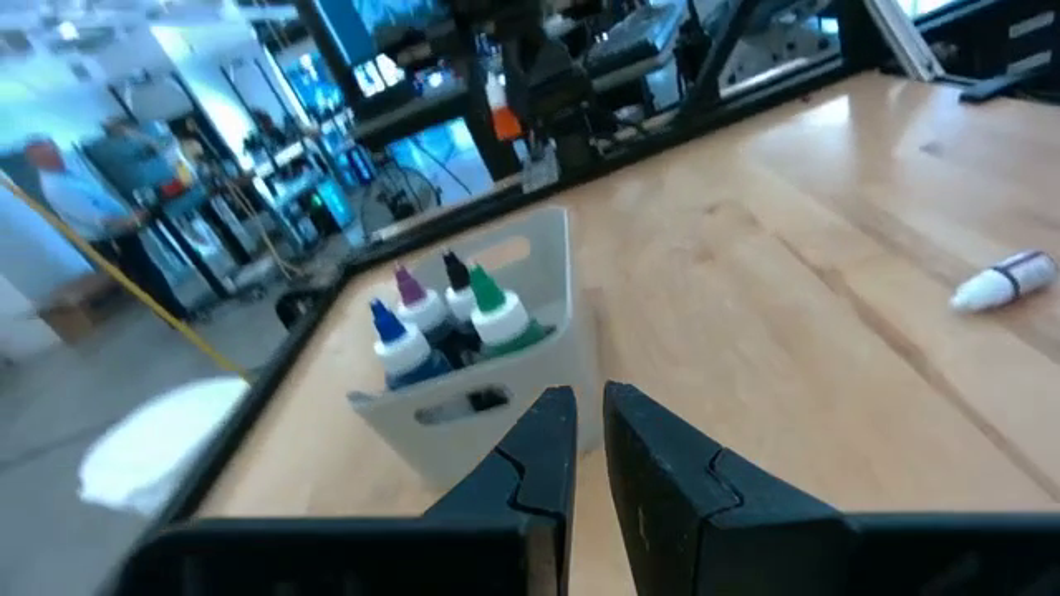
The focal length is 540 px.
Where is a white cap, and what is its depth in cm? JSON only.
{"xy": [502, 323], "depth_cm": 26.6}
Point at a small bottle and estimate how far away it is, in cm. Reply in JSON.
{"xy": [1024, 272], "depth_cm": 26.4}
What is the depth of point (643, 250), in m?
0.48
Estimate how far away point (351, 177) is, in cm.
460.9
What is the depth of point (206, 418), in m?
1.14
